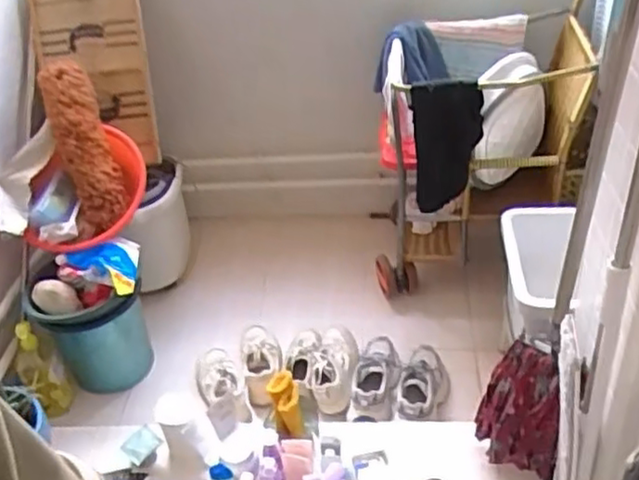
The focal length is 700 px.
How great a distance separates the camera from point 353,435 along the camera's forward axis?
1.37 metres

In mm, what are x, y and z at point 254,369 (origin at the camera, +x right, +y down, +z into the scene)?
(-143, 286, 1552)

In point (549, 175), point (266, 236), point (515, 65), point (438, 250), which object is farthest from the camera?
point (266, 236)

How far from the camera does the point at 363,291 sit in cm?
170.1

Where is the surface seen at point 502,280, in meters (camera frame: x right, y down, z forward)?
(0.405, 0.090, 1.531)

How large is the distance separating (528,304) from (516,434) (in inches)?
8.94

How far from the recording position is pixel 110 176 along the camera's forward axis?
145.6 cm

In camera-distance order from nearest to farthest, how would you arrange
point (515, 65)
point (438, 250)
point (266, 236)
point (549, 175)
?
point (515, 65)
point (549, 175)
point (438, 250)
point (266, 236)

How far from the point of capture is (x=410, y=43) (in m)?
1.17

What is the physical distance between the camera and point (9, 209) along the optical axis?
4.909 feet

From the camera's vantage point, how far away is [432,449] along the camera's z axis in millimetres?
1333

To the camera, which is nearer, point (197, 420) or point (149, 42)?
point (197, 420)

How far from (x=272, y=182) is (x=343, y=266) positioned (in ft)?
0.88

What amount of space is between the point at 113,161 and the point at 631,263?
103.7 cm

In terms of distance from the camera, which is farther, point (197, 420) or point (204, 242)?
point (204, 242)

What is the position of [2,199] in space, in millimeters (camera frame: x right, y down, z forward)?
(-677, -88, 1509)

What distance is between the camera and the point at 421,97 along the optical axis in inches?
44.54

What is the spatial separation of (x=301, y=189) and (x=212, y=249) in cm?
33.6

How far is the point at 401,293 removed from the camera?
5.519ft

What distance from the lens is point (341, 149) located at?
1545mm

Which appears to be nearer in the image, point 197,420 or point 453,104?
point 453,104

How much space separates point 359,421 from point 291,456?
22.5 cm

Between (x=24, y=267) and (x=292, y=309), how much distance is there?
0.63 m
